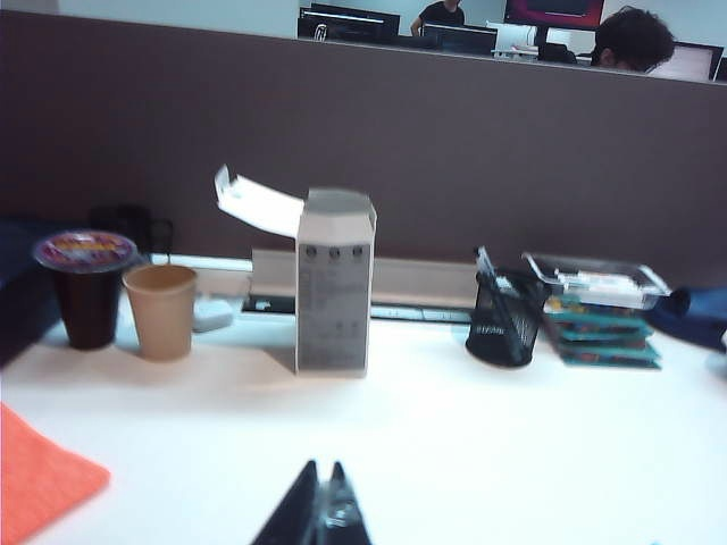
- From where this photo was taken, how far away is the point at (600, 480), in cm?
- 46.3 centimetres.
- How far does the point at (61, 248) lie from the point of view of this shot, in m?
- 0.543 metres.
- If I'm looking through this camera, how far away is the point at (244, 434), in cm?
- 47.7 centimetres.
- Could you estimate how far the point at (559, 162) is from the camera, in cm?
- 74.3 centimetres.
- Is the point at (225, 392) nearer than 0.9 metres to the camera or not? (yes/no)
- Yes.
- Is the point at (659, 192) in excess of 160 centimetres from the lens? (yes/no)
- No.
